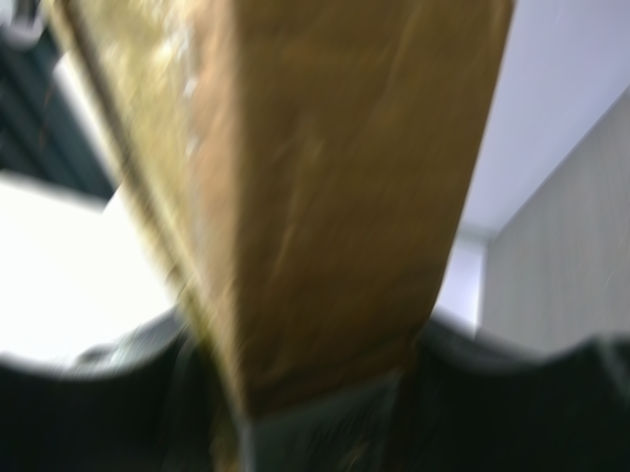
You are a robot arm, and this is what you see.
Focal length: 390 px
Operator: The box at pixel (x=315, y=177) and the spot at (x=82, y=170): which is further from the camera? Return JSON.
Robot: {"answer": "spot at (x=82, y=170)"}
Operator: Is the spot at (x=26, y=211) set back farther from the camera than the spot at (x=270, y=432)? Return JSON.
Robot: {"answer": true}
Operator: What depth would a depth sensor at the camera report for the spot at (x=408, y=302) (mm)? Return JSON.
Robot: {"answer_mm": 82}
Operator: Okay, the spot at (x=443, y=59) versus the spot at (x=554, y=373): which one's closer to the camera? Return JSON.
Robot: {"answer": "spot at (x=554, y=373)"}
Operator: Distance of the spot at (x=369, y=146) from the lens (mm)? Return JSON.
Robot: {"answer_mm": 64}
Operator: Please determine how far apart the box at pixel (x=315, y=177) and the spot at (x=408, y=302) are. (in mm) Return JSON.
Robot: {"answer_mm": 36}
